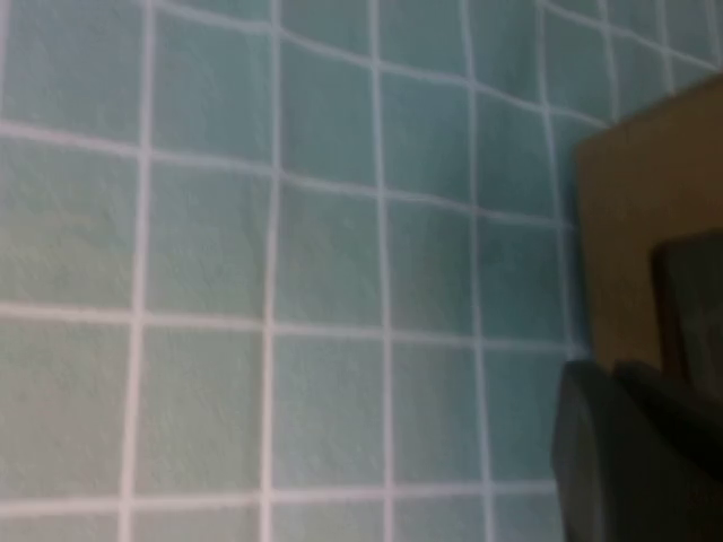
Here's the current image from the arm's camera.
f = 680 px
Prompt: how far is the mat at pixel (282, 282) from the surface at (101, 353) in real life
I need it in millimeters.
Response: Approximately 60 millimeters

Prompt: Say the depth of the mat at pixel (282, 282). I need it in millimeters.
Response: Approximately 224 millimeters

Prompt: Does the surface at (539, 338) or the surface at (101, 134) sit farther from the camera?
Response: The surface at (539, 338)

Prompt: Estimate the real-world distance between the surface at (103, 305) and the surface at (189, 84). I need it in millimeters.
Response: Approximately 78 millimeters

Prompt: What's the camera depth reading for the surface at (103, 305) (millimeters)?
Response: Approximately 196 millimeters

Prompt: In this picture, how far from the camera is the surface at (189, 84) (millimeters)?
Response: Approximately 223 millimeters

